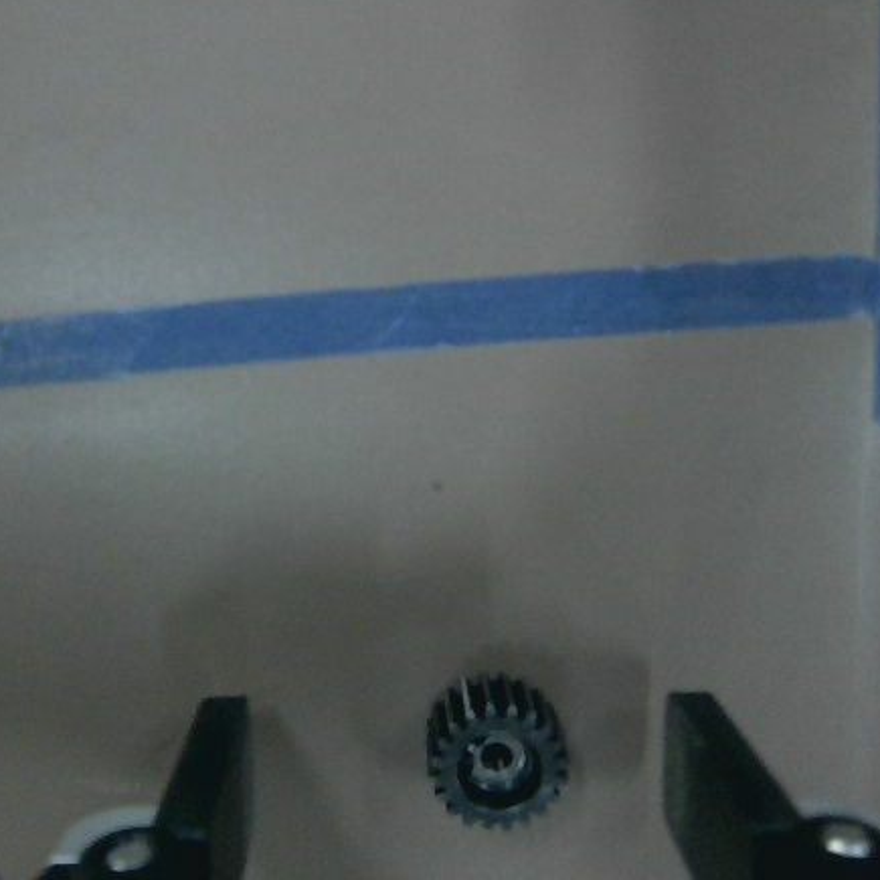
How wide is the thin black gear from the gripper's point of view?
Best guess: 2.2 cm.
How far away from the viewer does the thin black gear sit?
Close to 15.0 cm.
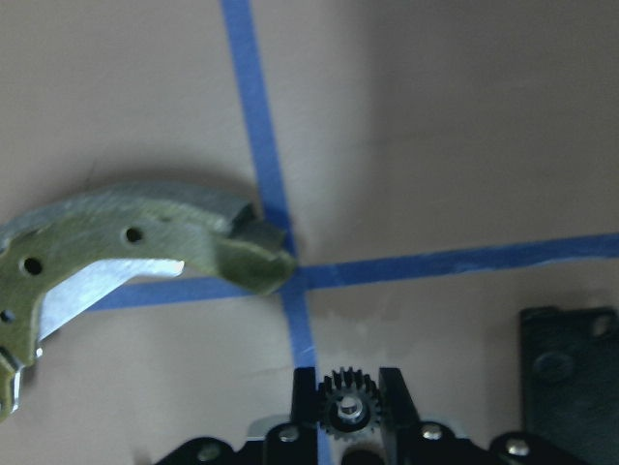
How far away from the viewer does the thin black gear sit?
Close to 14.4 cm.
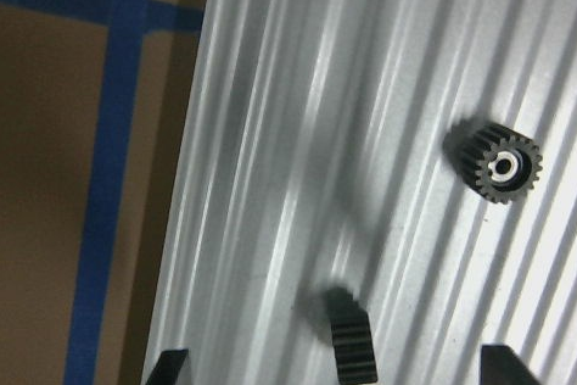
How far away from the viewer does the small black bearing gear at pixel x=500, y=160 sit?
Close to 16.6 cm.
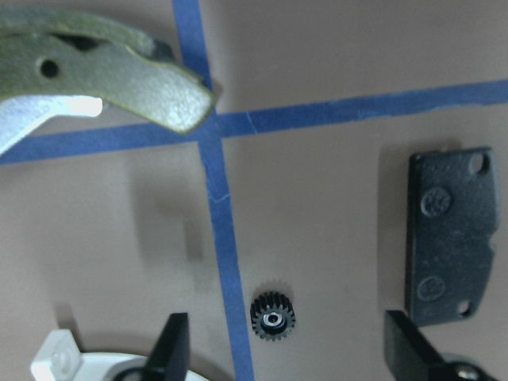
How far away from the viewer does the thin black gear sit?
Close to 18.0 cm.
